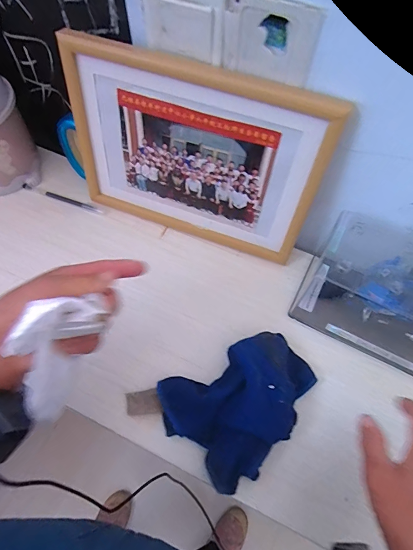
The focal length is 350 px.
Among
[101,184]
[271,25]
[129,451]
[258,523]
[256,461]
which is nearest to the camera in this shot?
[271,25]

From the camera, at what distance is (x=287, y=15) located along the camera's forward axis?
0.994ft

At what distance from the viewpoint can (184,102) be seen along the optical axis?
395 millimetres

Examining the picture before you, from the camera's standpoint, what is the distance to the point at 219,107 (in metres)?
0.39

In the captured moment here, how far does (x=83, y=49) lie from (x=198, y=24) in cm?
13.5

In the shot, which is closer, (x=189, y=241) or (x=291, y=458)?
(x=291, y=458)

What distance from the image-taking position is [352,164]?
41.9cm

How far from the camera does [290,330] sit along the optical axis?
1.571 ft

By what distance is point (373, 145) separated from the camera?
0.41 metres

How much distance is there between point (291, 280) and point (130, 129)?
0.29m

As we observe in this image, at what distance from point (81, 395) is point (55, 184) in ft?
1.12

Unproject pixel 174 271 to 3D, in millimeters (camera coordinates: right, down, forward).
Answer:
(-46, -5, 501)

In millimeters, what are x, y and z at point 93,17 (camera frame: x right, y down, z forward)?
(-126, -286, 392)

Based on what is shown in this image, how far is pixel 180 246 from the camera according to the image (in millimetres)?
520

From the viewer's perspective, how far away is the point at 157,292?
0.49m

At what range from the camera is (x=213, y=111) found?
0.39 m

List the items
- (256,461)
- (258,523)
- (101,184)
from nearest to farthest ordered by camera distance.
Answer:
(256,461) < (101,184) < (258,523)

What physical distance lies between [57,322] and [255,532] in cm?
108.2

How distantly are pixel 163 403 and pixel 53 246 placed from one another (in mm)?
279

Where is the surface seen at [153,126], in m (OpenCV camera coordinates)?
(-0.063, -0.178, 0.422)

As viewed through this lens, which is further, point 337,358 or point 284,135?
point 337,358

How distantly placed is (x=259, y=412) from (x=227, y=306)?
165 mm

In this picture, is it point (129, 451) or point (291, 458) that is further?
point (129, 451)
